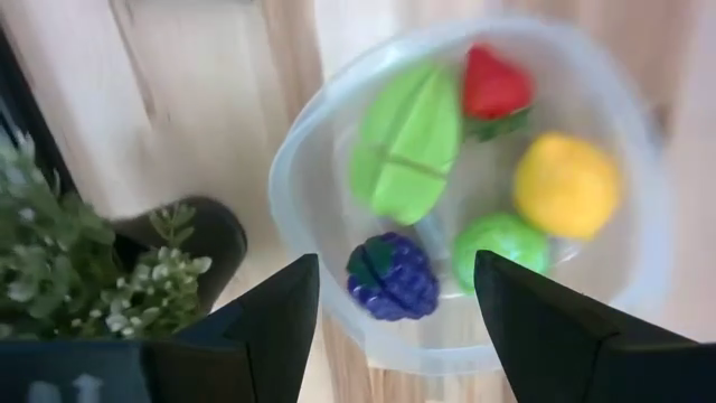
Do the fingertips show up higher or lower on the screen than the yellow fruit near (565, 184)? lower
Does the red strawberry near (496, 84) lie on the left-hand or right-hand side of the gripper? right
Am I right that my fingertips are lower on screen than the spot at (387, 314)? no
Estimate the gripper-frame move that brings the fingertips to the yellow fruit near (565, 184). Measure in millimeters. right: 77, then up: 11, then forward: 52
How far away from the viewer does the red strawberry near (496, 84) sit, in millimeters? 155
